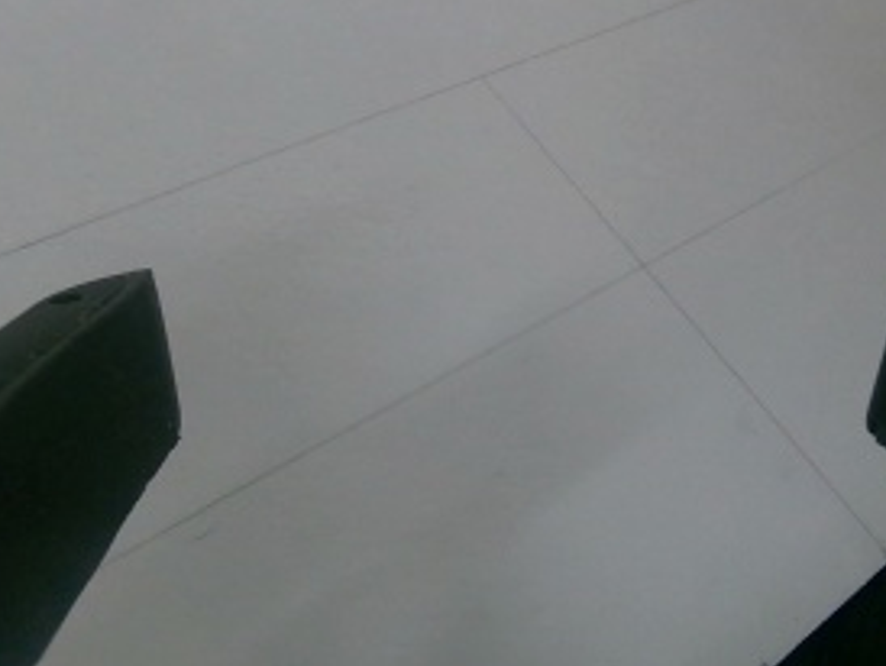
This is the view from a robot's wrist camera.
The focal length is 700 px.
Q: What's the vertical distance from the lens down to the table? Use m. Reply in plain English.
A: It's 0.174 m up.
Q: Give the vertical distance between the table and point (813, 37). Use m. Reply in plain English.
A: Its height is 0.000 m.
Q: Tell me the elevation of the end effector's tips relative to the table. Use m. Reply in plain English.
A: The drop is 0.082 m.
